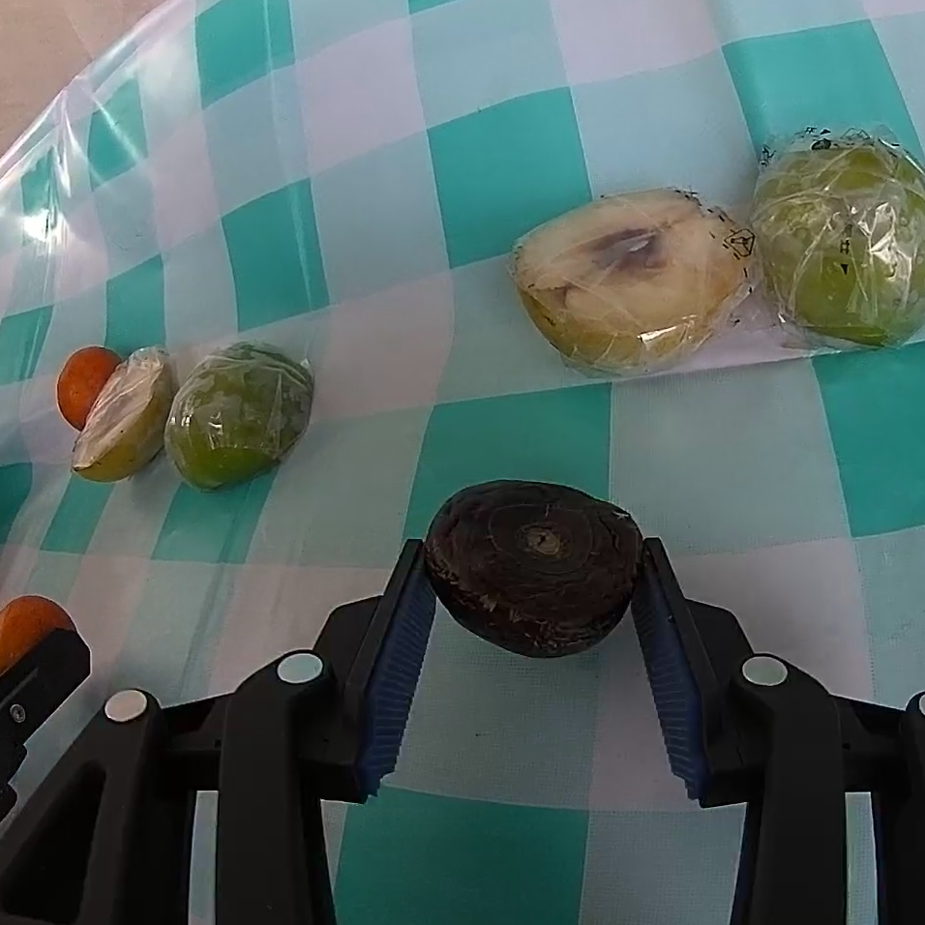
- In camera depth, does carrying the small orange fruit at pixel (92,365) to the dark wrinkled fruit at pixel (532,565) take it farther from the lens or closer to the lens?
= closer
- If the small orange fruit at pixel (92,365) stays put, which way does the dark wrinkled fruit at pixel (532,565) go to reach it, right or left?
= left
- Direction in the image for moving the small orange fruit at pixel (92,365) to the dark wrinkled fruit at pixel (532,565)? Answer up or down.
= down
- Is the dark wrinkled fruit at pixel (532,565) thinner than 56 mm in width?
= yes
